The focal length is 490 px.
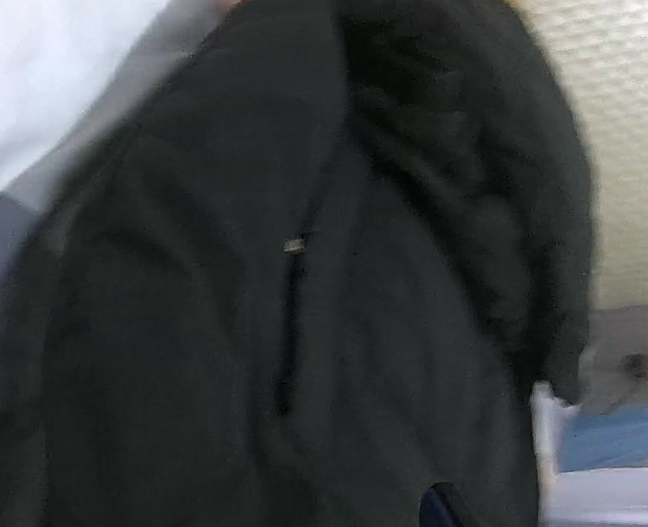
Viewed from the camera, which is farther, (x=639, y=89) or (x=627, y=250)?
(x=627, y=250)

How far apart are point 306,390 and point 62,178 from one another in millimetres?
102

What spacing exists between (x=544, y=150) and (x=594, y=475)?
1.71m

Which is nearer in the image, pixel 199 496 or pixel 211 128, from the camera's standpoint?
pixel 199 496

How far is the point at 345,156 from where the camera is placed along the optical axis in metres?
0.23

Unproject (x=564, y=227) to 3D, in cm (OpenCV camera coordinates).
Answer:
(17.7, -3.4, 33.0)

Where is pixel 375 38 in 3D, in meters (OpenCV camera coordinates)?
(0.029, -0.118, 0.234)

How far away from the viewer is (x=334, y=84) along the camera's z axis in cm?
18.8

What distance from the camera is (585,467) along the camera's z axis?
141.4cm

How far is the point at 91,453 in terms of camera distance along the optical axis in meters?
0.08

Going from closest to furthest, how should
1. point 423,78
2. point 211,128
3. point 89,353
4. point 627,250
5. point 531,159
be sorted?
point 89,353 < point 211,128 < point 423,78 < point 531,159 < point 627,250

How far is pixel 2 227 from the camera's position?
0.11 meters

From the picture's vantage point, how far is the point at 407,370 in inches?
8.73

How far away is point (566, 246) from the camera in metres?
0.34

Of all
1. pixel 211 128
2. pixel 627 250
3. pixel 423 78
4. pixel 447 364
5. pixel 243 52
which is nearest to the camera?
pixel 211 128

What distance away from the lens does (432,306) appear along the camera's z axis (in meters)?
0.26

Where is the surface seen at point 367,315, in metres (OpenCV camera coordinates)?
(0.018, 0.022, 0.206)

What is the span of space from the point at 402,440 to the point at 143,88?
0.585 feet

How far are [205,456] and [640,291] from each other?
1.68 metres

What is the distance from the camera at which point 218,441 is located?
10.0 centimetres

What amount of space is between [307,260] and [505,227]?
187 mm

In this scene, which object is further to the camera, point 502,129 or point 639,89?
point 639,89

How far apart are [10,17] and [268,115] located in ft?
0.31
